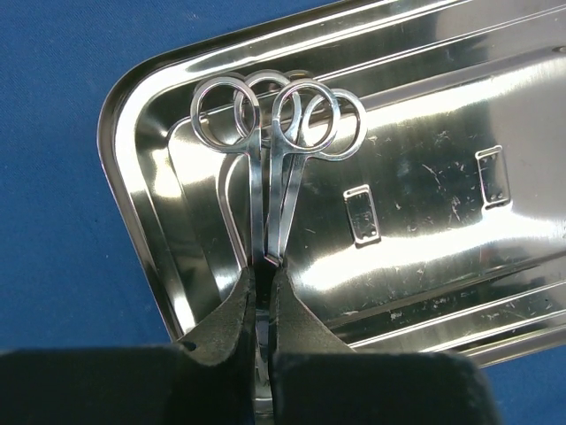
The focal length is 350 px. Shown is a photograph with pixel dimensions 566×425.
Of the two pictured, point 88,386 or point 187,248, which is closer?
point 88,386

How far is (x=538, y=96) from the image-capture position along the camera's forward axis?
0.468 ft

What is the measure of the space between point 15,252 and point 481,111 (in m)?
0.203

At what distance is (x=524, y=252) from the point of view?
0.155 m

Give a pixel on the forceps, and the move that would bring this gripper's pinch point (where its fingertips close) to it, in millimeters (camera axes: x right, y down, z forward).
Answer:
(257, 199), offset (-4, -30, -15)

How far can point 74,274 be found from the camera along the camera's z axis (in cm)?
14.5

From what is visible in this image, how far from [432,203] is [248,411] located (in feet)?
0.383

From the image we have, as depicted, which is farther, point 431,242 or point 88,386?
point 431,242

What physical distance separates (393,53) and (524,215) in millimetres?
92

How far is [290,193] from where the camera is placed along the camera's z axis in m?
0.133

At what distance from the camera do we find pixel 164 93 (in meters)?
0.133

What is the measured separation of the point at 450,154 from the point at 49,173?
0.165 m

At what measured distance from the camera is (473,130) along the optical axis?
144mm

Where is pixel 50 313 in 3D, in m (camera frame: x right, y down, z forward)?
(-0.103, 0.043, 0.148)

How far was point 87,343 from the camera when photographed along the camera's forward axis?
0.151 m

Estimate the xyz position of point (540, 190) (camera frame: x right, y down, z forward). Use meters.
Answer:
(0.111, -0.011, 0.150)

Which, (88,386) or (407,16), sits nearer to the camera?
(88,386)

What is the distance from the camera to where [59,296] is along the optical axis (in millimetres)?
147
